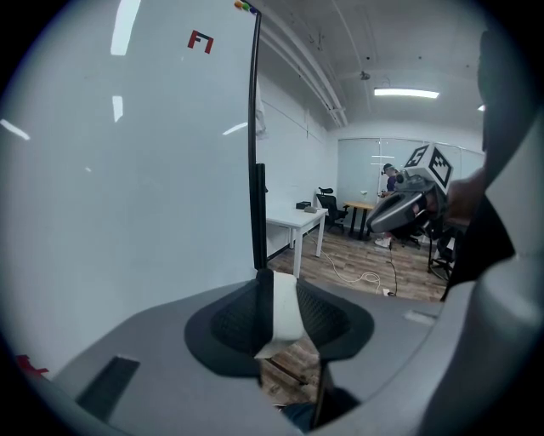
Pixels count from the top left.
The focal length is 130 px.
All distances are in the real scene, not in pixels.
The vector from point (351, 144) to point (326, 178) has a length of 3.7 feet.
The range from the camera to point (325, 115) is 9.2 feet.
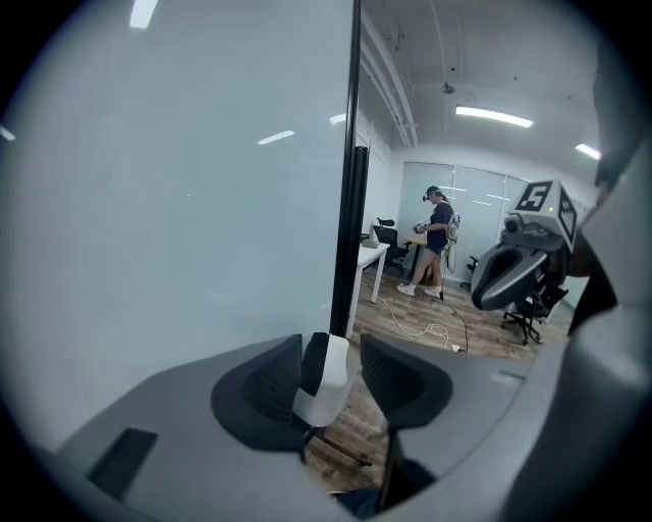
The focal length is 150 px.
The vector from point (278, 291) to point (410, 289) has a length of 8.6 feet.
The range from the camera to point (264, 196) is 0.3 feet.
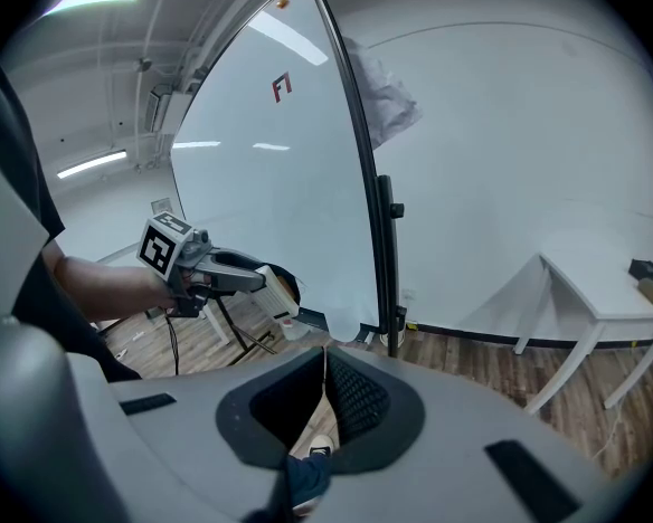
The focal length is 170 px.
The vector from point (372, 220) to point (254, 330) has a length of 6.1 feet.
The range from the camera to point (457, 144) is 2.3 feet.
